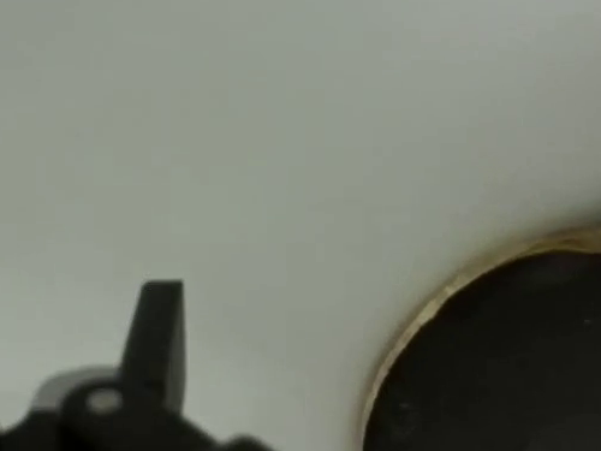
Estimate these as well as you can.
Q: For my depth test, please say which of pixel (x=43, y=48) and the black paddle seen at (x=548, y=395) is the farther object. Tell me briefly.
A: The black paddle seen at (x=548, y=395) is the farther one.
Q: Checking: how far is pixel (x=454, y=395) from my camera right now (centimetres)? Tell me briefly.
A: I'd say 32.3 cm.
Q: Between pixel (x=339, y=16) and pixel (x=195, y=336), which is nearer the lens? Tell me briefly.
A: Pixel (x=339, y=16).
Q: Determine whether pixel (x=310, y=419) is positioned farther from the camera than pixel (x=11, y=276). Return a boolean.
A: true
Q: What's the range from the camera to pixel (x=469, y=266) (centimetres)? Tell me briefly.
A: The depth is 30.1 cm.
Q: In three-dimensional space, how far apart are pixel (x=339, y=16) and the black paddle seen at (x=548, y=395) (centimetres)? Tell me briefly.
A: 17.3 cm
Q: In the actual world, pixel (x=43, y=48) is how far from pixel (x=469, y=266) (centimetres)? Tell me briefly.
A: About 15.7 cm apart.
